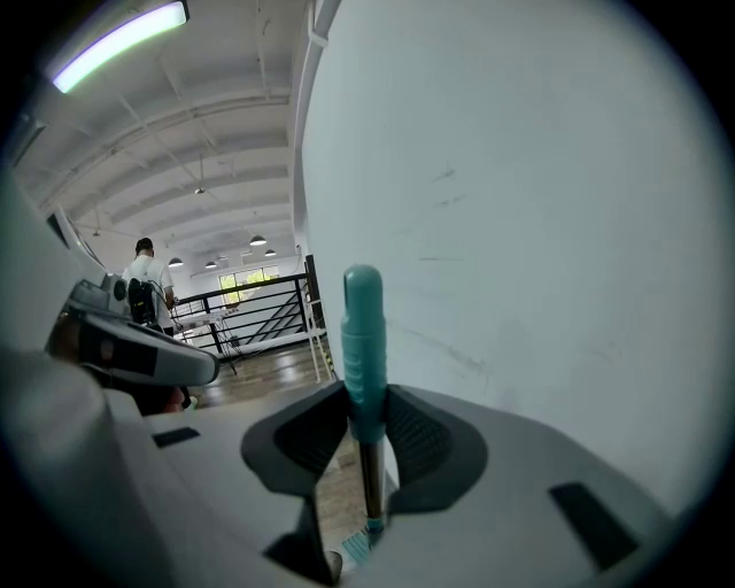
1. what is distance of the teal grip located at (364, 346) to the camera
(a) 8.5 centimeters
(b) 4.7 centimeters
a
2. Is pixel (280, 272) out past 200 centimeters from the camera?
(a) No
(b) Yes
b
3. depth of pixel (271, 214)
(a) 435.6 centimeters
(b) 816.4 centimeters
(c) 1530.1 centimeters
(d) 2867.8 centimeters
a
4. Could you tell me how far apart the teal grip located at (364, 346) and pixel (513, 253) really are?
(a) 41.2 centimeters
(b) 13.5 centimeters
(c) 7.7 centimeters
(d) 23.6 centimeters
b
